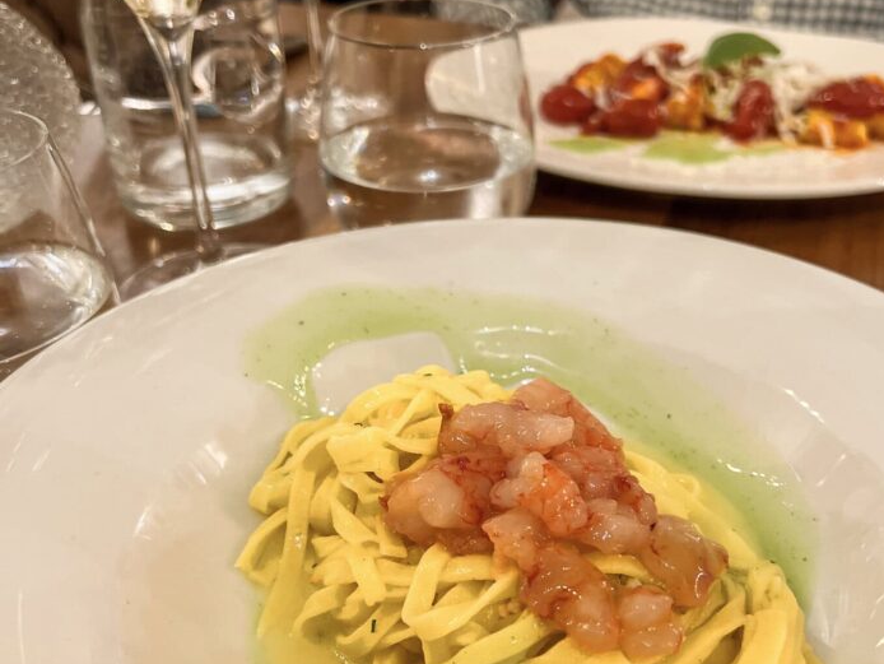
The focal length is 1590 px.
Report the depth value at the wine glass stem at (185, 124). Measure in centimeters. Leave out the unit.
48
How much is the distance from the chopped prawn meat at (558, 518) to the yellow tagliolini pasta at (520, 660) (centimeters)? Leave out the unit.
4
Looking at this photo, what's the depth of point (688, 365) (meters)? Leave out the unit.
0.46
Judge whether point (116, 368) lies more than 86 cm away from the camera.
nope
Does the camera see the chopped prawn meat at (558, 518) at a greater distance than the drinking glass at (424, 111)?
nope
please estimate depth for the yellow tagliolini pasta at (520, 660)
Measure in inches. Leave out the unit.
16
